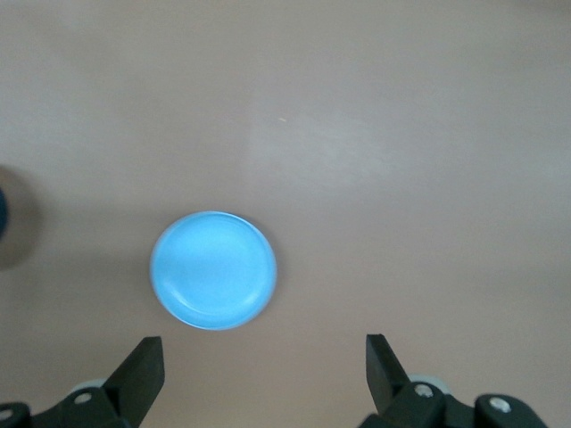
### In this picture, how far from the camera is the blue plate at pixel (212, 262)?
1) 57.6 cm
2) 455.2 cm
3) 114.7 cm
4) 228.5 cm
1) 57.6 cm

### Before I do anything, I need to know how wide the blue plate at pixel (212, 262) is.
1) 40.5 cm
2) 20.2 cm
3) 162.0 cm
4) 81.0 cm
2) 20.2 cm

